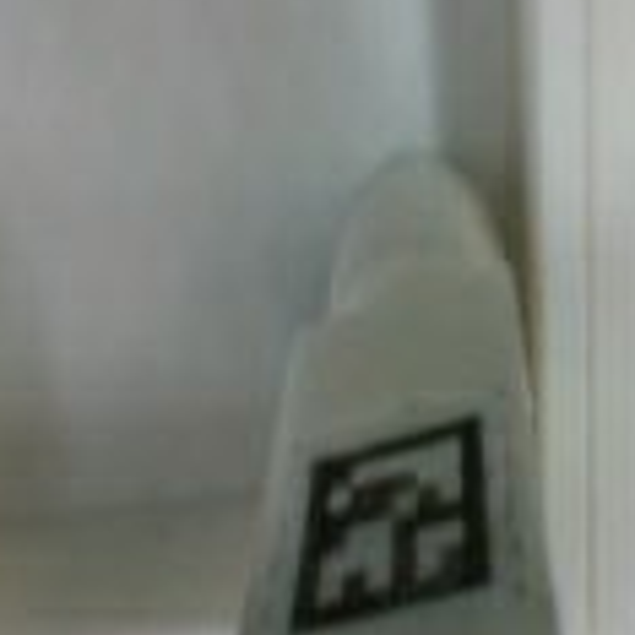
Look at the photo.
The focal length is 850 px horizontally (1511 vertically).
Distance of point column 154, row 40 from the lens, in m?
0.151
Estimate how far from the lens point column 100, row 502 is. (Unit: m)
0.171
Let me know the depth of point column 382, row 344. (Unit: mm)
120
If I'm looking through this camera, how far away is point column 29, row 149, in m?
0.157
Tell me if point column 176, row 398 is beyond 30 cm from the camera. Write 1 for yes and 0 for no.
0
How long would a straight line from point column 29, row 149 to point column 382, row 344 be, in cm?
7.2
